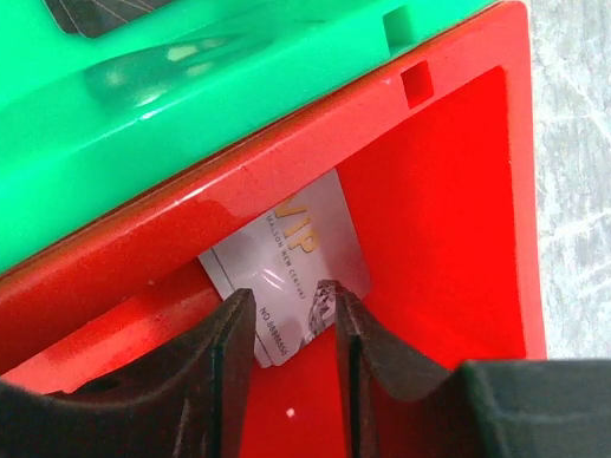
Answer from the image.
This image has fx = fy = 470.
* **dist the green bin at (197, 92) to the red bin at (446, 198) (inches):** 3.4
* **the silvery grey-white credit card at (286, 257) distance to camera (inches):** 6.7
* **distance from camera to the spot at (558, 295) (inches):** 12.5
* **camera-to-red bin at (446, 198) distance (inches):** 5.2
